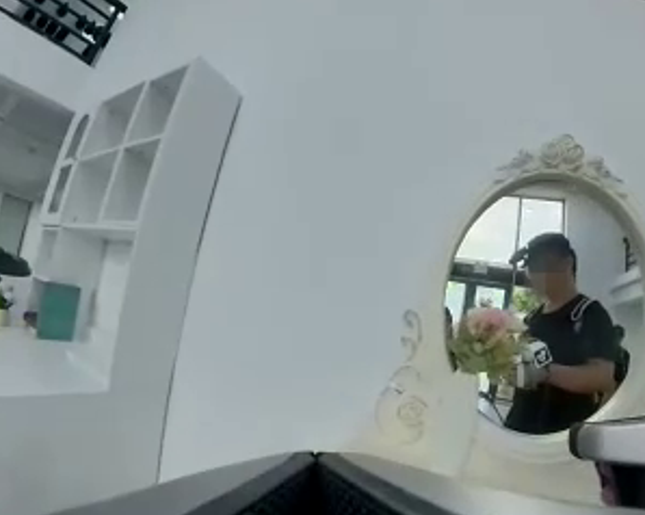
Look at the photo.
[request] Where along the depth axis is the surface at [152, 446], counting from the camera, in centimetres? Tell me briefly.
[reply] The surface at [152, 446] is at a depth of 97.8 cm.
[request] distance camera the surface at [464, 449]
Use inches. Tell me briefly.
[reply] The surface at [464, 449] sits 20.9 in from the camera.
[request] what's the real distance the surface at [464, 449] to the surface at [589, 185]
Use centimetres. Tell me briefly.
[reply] Measured in 3D, the distance from the surface at [464, 449] to the surface at [589, 185] is 64.0 cm.
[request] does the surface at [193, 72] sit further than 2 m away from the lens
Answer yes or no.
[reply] no
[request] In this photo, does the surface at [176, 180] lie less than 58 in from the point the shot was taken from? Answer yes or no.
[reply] yes
